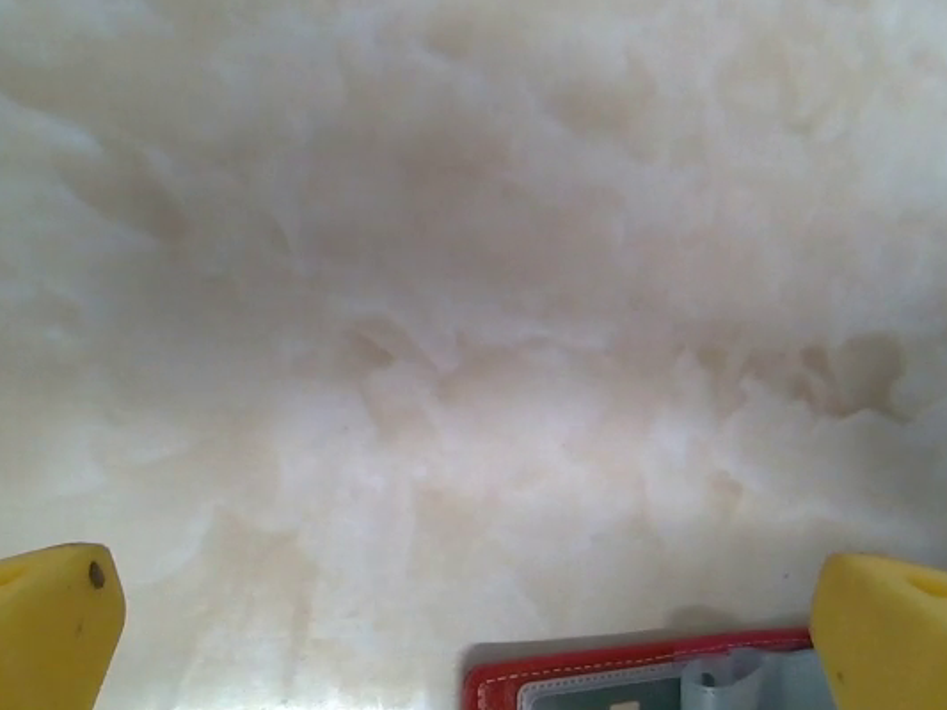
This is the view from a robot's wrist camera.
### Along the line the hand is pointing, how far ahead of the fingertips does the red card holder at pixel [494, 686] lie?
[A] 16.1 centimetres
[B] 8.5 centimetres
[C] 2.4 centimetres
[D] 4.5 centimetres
D

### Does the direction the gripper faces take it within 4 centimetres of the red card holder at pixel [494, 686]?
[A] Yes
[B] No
B

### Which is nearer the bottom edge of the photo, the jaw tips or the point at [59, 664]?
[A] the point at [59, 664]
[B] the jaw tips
A

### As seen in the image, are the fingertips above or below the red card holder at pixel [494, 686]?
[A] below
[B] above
B

